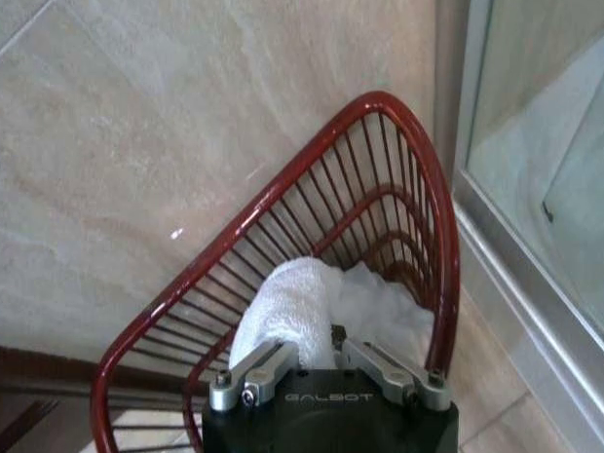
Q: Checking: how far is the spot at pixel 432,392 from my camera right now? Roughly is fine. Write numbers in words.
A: thirteen centimetres
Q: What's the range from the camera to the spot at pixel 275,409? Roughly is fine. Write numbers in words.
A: twelve centimetres
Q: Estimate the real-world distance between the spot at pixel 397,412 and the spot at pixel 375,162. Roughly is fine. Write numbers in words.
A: twenty-nine centimetres
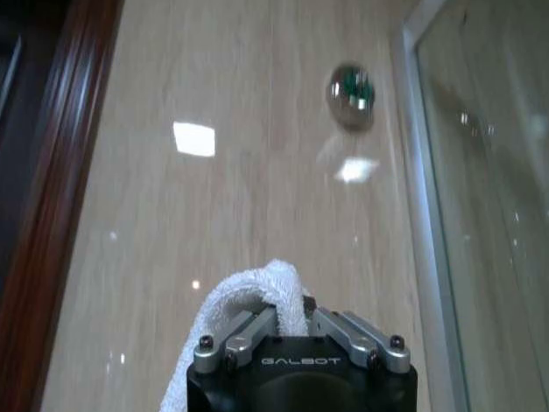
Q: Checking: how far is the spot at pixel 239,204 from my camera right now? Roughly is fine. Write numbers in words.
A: forty-four centimetres
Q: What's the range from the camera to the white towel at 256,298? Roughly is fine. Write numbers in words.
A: eighteen centimetres
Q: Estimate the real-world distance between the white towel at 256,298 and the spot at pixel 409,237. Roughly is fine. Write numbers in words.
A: forty-one centimetres
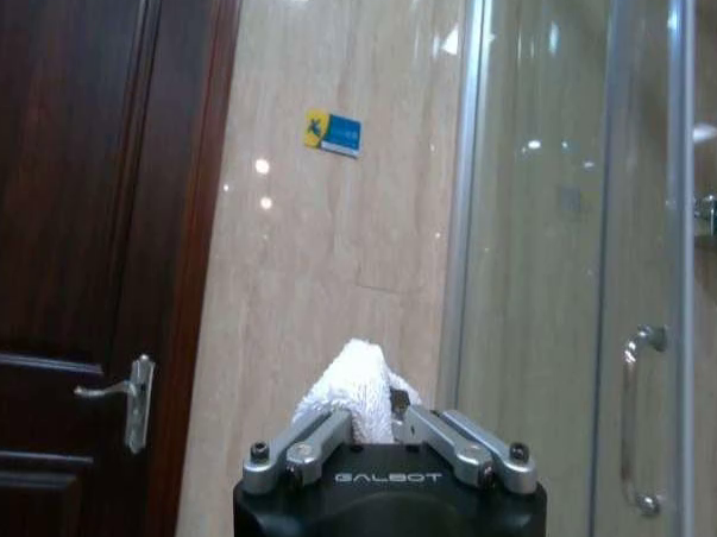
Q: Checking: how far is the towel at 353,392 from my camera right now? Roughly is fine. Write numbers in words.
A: eighteen centimetres
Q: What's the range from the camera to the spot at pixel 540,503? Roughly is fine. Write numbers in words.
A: thirteen centimetres
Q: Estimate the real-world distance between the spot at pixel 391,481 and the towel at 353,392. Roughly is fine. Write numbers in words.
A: five centimetres
